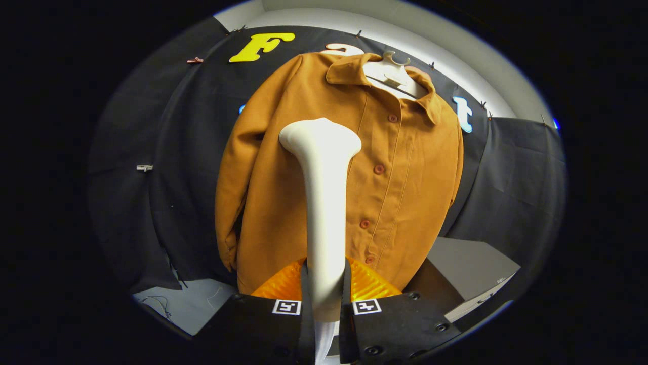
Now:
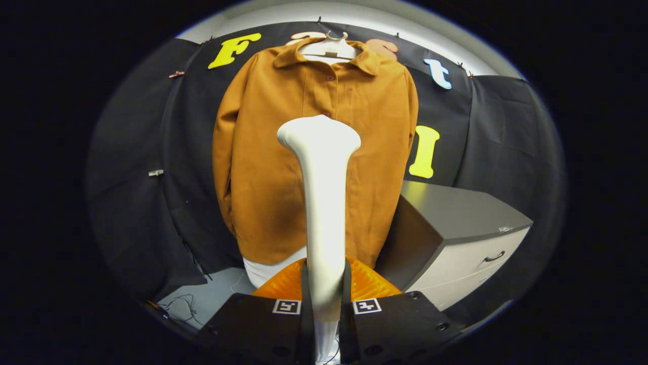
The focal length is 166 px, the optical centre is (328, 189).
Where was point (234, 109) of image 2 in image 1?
[259, 129]
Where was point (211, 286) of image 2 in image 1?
[185, 294]
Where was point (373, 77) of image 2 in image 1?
[433, 126]
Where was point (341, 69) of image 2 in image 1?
[406, 109]
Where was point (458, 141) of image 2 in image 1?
[464, 189]
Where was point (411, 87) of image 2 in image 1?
[460, 145]
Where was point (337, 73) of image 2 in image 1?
[402, 113]
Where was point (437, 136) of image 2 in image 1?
hidden
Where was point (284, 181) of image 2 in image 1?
hidden
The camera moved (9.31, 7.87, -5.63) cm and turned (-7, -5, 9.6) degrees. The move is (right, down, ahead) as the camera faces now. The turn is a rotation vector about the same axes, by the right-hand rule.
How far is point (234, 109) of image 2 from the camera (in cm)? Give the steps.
Match in image 1: (259, 129)
Lens distortion: too large to triangulate
Depth by eye ≈ 26.7 cm
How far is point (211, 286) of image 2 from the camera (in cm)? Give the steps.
Match in image 1: (185, 294)
Lens distortion: too large to triangulate
Depth by eye ≈ 86.7 cm
